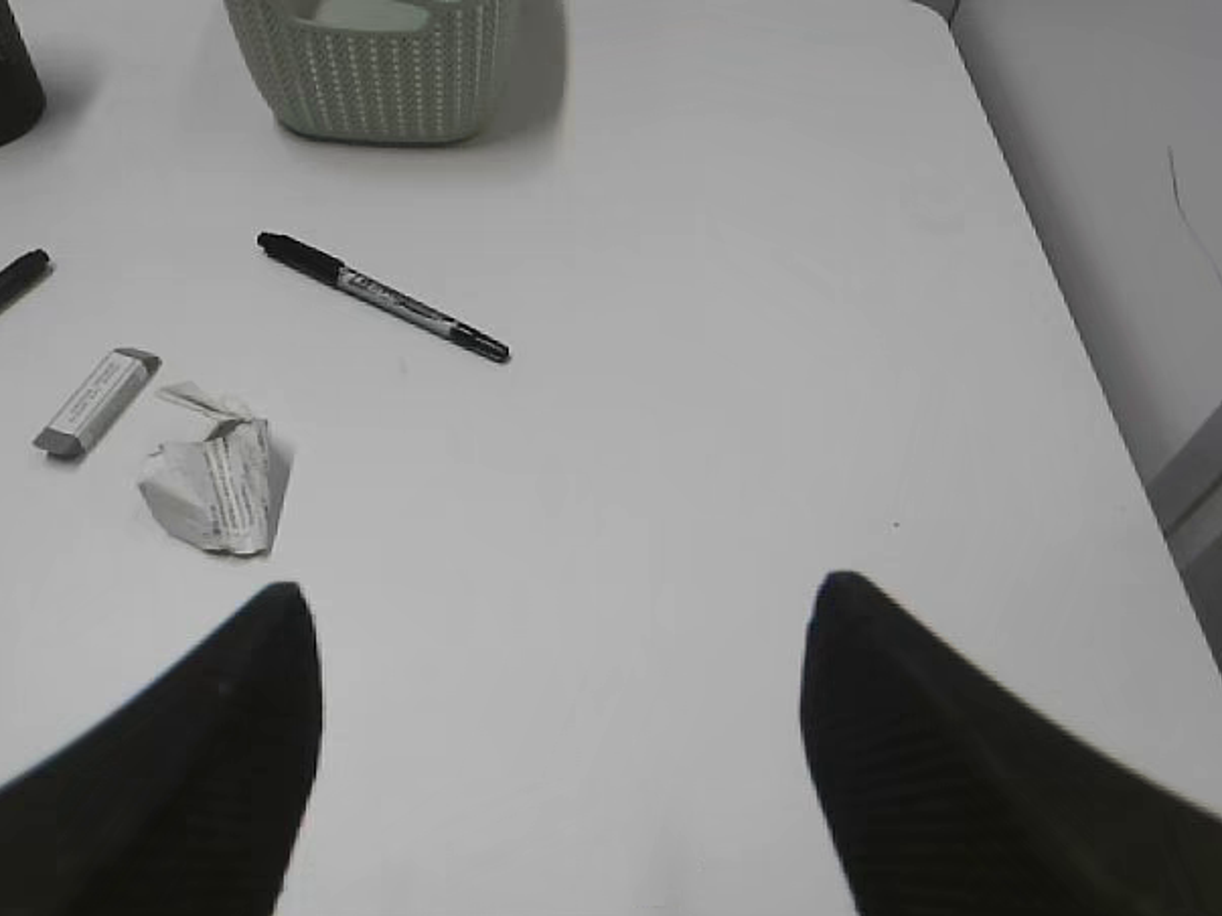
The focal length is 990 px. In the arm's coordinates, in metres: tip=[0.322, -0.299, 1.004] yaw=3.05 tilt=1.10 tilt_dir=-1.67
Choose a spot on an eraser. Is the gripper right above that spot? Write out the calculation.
Eraser: at (122, 373)
Spot straight below the gripper: below the picture
Gap right in the picture ≈ -0.177 m
Gap up in the picture ≈ 0.235 m
Picture right, in the arm's axes = (cos(yaw), sin(yaw)) = (cos(3.05), sin(3.05)) = (-0.996, 0.091)
Picture up, in the arm's axes = (-sin(yaw), cos(yaw)) = (-0.091, -0.996)
Move = gap right × picture right + gap up × picture up = -0.177 × (-0.996, 0.091) + 0.235 × (-0.091, -0.996) = (0.155, -0.250) m
Goal = tip + move = (0.322, -0.299) + (0.155, -0.250) = (0.477, -0.549) m
Distance to move = √(0.155² + (-0.250)²) = 0.294 m
Lined up (within 0.02 m)? 0.294 ≥ 0.02, so no
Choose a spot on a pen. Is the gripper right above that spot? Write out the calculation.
Pen: at (288, 252)
Spot straight below the gripper: below the picture
Gap right in the picture ≈ -0.121 m
Gap up in the picture ≈ 0.316 m
Picture right, in the arm's axes = (cos(yaw), sin(yaw)) = (cos(3.05), sin(3.05)) = (-0.996, 0.091)
Picture up, in the arm's axes = (-sin(yaw), cos(yaw)) = (-0.091, -0.996)
Move = gap right × picture right + gap up × picture up = -0.121 × (-0.996, 0.091) + 0.316 × (-0.091, -0.996) = (0.092, -0.326) m
Goal = tip + move = (0.322, -0.299) + (0.092, -0.326) = (0.414, -0.625) m
Distance to move = √(0.092² + (-0.326)²) = 0.339 m
Lined up (within 0.02 m)? 0.339 ≥ 0.02, so no
